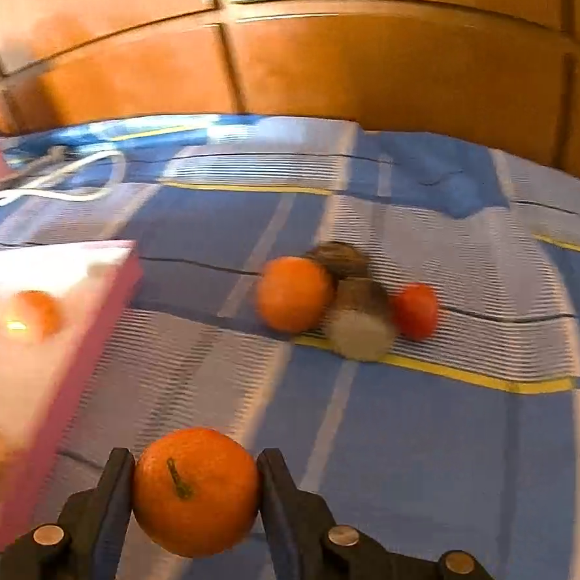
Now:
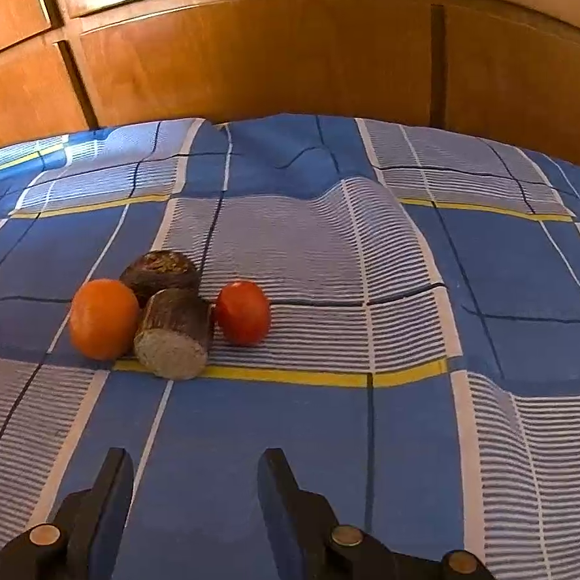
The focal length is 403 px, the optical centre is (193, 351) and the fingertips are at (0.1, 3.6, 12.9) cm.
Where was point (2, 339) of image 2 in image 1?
[166, 297]
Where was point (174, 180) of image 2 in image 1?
[333, 177]
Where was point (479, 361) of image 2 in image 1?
out of view
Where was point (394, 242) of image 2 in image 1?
[531, 272]
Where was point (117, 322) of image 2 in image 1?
[311, 299]
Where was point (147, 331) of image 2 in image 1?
[345, 312]
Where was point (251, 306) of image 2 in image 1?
[425, 306]
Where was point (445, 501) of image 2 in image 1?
[562, 498]
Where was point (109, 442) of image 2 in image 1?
[295, 408]
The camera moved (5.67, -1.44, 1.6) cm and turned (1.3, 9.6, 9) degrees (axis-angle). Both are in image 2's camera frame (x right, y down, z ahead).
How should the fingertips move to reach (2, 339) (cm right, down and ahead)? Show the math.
Match in image 1: (166, 297)
Lens distortion: too large to triangulate
Estimated depth ~ 23.3 cm
Right of the camera ~ -12.0 cm
Down from the camera ~ -0.8 cm
From the fingertips = (right, down, depth) - fingertips = (-12.0, -0.8, 23.3) - (0.1, 3.6, 12.9) = (-12.1, -4.4, 10.4) cm
Between the fingers? no
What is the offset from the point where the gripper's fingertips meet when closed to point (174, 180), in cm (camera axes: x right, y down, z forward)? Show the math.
Match in image 1: (333, 177)
Lens distortion: too large to triangulate
Estimated depth ~ 30.0 cm
Right of the camera ~ -1.5 cm
Down from the camera ~ -13.6 cm
From the fingertips = (right, down, depth) - fingertips = (-1.5, -13.6, 30.0) - (0.1, 3.6, 12.9) = (-1.6, -17.2, 17.1) cm
Between the fingers? no
